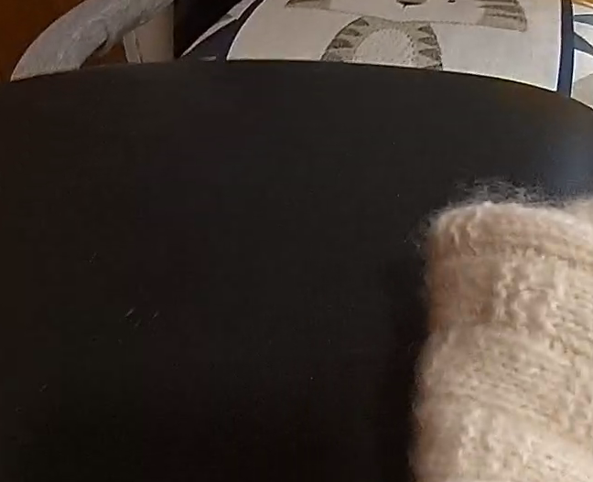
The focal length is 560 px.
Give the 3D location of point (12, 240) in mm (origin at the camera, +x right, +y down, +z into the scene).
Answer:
(-125, -6, 227)

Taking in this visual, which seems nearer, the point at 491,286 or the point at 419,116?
the point at 491,286

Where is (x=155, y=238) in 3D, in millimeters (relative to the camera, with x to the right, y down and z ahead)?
(-53, -2, 208)

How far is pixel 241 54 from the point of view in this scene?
1.749 feet

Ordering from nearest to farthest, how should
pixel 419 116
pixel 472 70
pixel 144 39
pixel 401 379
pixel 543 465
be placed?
pixel 543 465, pixel 401 379, pixel 419 116, pixel 472 70, pixel 144 39

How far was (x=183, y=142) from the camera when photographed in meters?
0.255

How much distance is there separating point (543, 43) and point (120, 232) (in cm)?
42.9

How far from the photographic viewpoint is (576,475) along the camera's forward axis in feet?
0.283

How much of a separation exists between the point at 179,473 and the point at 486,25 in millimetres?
499

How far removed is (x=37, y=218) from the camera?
0.770 feet

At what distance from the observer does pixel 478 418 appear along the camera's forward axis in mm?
93

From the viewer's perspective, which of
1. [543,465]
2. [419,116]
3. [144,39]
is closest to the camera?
[543,465]

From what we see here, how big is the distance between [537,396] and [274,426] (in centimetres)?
7.2

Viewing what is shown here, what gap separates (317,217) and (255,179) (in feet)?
0.118

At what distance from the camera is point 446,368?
102 millimetres

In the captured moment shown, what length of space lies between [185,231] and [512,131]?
142mm

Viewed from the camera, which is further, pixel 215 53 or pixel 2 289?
pixel 215 53

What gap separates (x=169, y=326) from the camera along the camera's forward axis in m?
0.174

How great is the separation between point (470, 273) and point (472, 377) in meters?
0.021

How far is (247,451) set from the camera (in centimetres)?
13.7

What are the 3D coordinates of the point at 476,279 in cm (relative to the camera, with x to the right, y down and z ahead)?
(3.5, 0.7, 10.7)

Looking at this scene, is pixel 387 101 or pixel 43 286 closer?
pixel 43 286

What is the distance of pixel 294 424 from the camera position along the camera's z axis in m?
0.141
